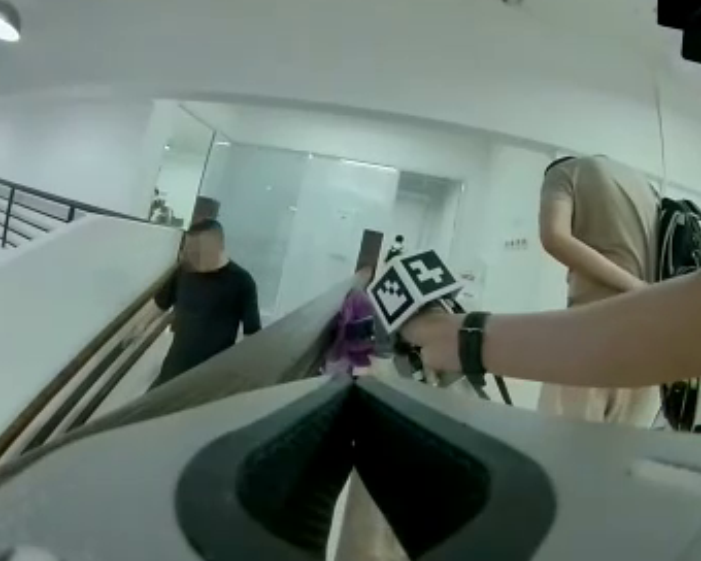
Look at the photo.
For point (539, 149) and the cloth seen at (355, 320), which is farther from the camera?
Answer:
Point (539, 149), I'd say.
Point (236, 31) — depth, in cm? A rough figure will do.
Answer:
The depth is 196 cm.
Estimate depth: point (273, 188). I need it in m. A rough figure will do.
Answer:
Somewhere near 4.03 m.
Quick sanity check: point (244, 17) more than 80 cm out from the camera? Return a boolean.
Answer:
true
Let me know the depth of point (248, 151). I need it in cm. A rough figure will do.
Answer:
Maybe 400 cm.
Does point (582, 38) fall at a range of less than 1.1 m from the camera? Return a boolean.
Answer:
false
